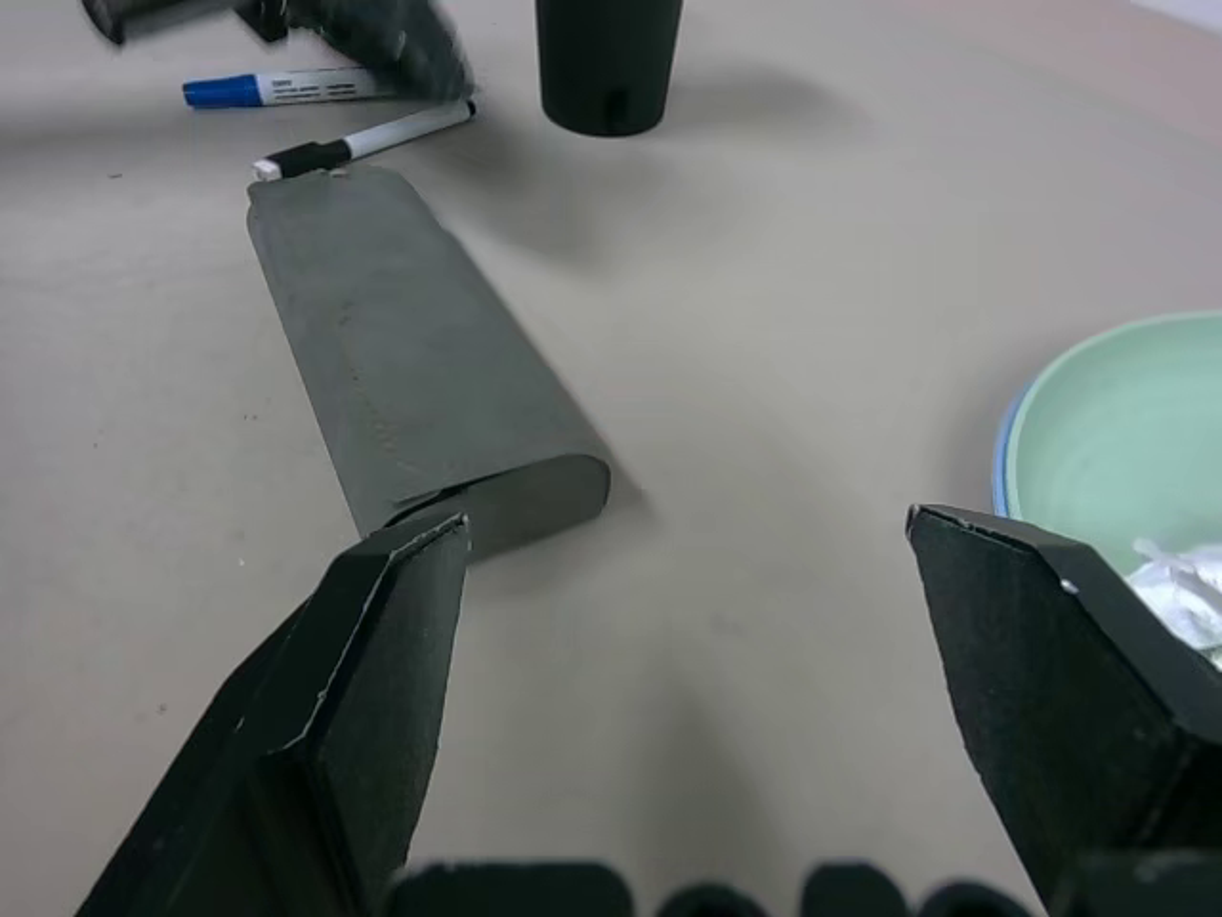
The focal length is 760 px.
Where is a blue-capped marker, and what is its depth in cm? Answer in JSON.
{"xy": [289, 86], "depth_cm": 34.2}
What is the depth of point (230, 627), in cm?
17.1
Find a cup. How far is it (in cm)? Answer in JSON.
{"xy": [606, 56], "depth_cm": 31.1}
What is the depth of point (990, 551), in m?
0.084
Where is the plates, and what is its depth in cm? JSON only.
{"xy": [1108, 447], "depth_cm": 20.4}
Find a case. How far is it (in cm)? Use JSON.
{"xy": [413, 363], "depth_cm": 18.7}
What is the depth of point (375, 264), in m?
0.216
